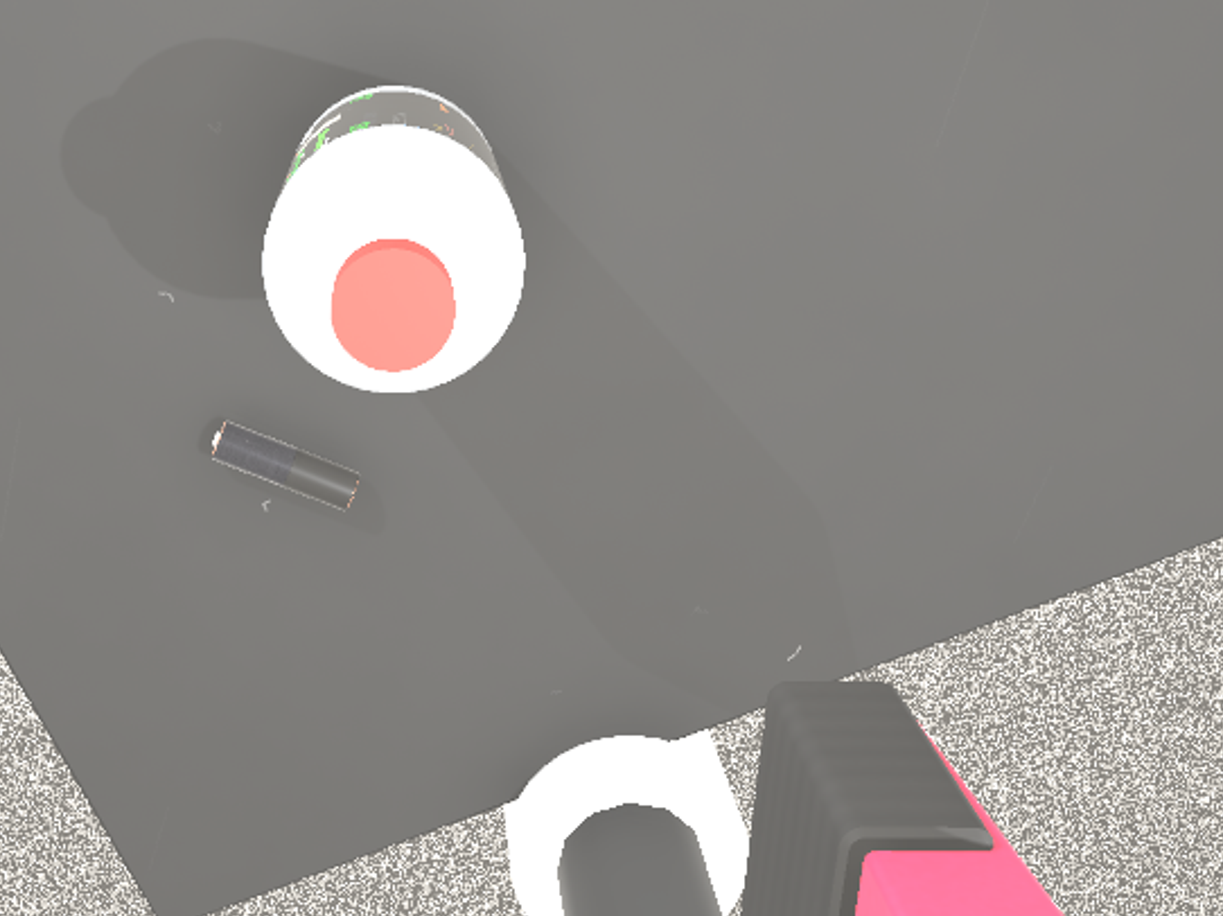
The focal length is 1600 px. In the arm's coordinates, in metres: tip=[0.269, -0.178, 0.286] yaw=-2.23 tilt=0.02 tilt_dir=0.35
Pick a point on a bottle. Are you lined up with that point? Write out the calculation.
Bottle: pixel (393, 244)
Spot straight below the gripper: (384, 184)
Error right in the picture: about 0.002 m
Error up in the picture: about -0.010 m
Picture right, in the arm's axes = (cos(yaw), sin(yaw)) = (cos(-2.23), sin(-2.23)) = (-0.612, -0.790)
Picture up, in the arm's axes = (-sin(yaw), cos(yaw)) = (0.790, -0.612)
Move = error right * picture right + error up * picture up = 0.002 * (-0.612, -0.790) + (-0.010) * (0.790, -0.612) = (-0.009, 0.005) m
Target = tip + move = (0.269, -0.178) + (-0.009, 0.005) = (0.260, -0.173) m
Distance to move = sqrt((-0.009)^2 + 0.005^2) = 0.010 m
Lined up (within 0.02 m)? 0.010 < 0.02, so yes
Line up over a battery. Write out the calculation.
Battery: pixel (285, 465)
Spot straight below the gripper: (384, 184)
Error right in the picture: about -0.032 m
Error up in the picture: about -0.115 m
Picture right, in the arm's axes = (cos(yaw), sin(yaw)) = (cos(-2.23), sin(-2.23)) = (-0.612, -0.790)
Picture up, in the arm's axes = (-sin(yaw), cos(yaw)) = (0.790, -0.612)
Move = error right * picture right + error up * picture up = -0.032 * (-0.612, -0.790) + (-0.115) * (0.790, -0.612) = (-0.071, 0.096) m
Target = tip + move = (0.269, -0.178) + (-0.071, 0.096) = (0.198, -0.082) m
Distance to move = sqrt((-0.071)^2 + 0.096^2) = 0.119 m
Already lined up (within 0.02 m)? 0.119 >= 0.02, so no
